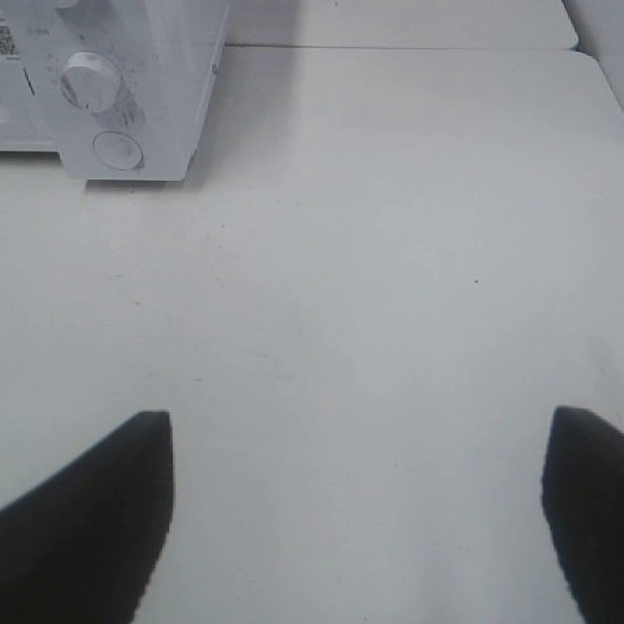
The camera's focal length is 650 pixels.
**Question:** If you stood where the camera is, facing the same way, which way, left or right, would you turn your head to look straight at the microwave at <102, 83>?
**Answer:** Left.

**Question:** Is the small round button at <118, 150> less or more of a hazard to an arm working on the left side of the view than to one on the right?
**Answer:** More.

